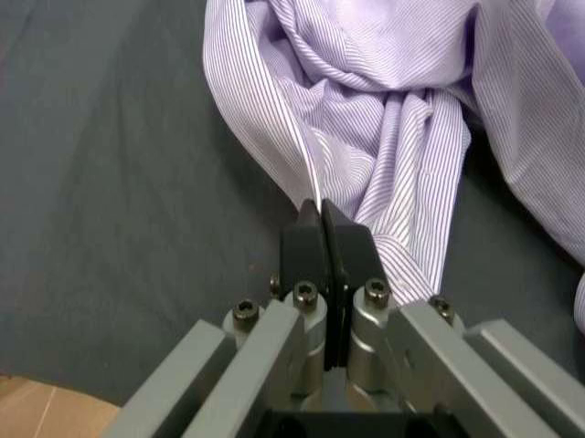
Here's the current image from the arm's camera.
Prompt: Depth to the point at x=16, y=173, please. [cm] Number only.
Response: 19.3

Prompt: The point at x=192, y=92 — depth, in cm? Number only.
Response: 23.3

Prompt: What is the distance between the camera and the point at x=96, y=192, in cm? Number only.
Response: 19.3

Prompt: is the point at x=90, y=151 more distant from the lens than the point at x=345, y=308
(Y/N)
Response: Y

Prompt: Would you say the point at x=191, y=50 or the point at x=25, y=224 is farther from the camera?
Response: point at x=191, y=50

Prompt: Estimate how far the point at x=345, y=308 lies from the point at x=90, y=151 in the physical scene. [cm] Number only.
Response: 18.9

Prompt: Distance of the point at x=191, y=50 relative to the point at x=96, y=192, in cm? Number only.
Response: 11.7

